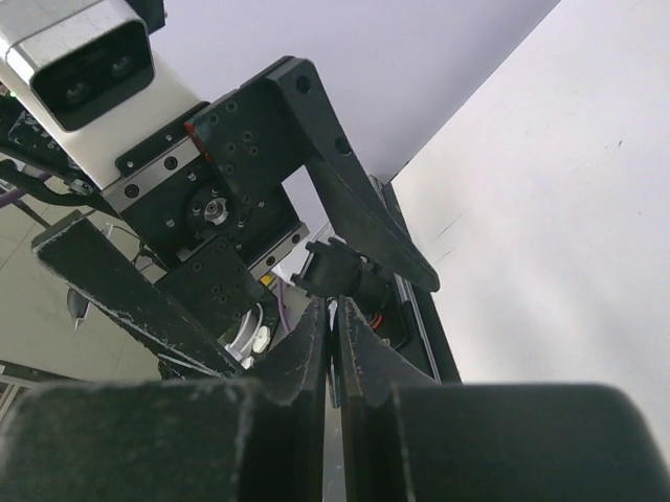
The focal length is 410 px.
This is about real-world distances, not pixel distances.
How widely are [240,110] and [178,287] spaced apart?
0.086 meters

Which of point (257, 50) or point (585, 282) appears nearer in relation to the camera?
point (585, 282)

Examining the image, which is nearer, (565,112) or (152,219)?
(152,219)

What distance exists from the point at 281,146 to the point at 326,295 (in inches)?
13.80

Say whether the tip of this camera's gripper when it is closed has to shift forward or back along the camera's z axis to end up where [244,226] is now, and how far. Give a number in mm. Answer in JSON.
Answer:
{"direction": "forward", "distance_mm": 66}

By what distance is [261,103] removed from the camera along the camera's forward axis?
186 millimetres

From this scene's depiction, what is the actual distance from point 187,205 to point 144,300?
0.053 meters

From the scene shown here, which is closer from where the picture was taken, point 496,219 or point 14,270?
point 496,219

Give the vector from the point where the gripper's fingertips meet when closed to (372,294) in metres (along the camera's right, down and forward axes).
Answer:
(0.052, 0.036, 0.429)

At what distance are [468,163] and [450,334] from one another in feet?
0.859

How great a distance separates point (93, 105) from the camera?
15.3 cm

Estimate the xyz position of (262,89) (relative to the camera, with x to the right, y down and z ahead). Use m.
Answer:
(-0.033, -0.075, 0.184)

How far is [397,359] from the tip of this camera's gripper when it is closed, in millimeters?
63

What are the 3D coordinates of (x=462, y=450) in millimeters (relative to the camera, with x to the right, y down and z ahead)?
(9, 14, 30)

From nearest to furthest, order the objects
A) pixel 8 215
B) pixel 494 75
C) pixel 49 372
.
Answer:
pixel 494 75 < pixel 49 372 < pixel 8 215

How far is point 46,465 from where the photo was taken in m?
0.030

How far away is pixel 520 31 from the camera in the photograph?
2.237 feet

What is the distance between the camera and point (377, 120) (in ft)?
2.516

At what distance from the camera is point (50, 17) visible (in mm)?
123

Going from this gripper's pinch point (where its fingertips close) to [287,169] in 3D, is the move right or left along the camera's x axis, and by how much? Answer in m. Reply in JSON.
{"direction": "left", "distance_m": 0.023}

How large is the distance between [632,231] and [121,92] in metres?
0.411

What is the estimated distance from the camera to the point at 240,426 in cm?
3.3

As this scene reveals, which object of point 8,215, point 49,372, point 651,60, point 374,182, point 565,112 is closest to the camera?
point 651,60

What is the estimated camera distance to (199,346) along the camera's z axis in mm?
164

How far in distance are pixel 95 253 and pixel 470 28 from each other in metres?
0.718

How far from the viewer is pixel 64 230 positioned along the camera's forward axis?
14.0cm

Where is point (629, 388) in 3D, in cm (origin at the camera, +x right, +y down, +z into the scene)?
(23.1, 10.4, 31.7)
